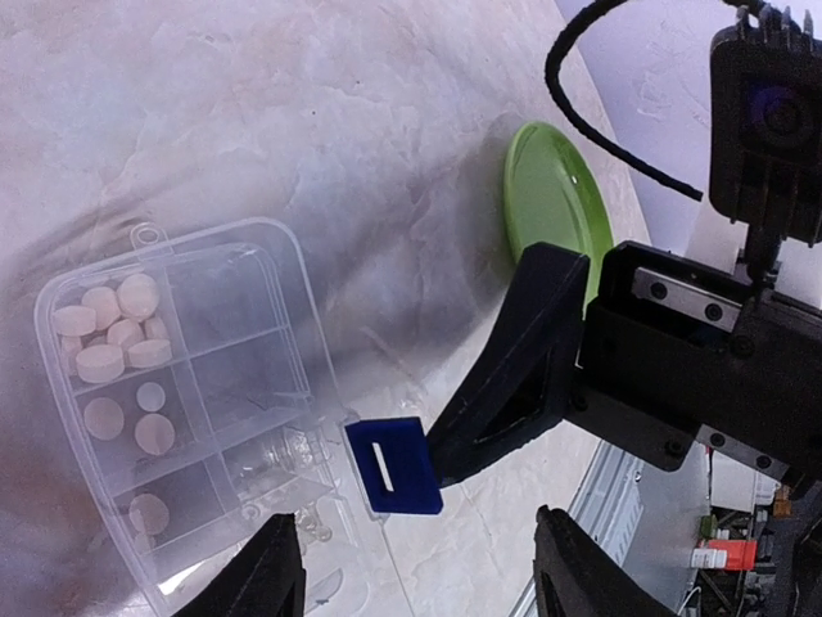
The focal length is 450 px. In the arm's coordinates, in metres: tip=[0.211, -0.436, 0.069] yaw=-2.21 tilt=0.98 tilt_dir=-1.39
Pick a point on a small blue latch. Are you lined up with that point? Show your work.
Small blue latch: at (403, 487)
Where the gripper would land if lowered straight down: (283, 493)
Gap right in the image: about 0.008 m
Gap up in the image: about 0.009 m
Image right, in the arm's axes = (cos(yaw), sin(yaw)) = (cos(-2.21), sin(-2.21)) = (-0.597, -0.803)
Image up, in the arm's axes = (-sin(yaw), cos(yaw)) = (0.803, -0.597)
Move = gap right * image right + gap up * image up = 0.008 * (-0.597, -0.803) + 0.009 * (0.803, -0.597) = (0.002, -0.012) m
New position = tip + move = (0.211, -0.436) + (0.002, -0.012) = (0.213, -0.448) m
Length of the move = sqrt(0.002^2 + (-0.012)^2) = 0.012 m
Lined up (within 0.02 m)? 0.012 < 0.02, so yes
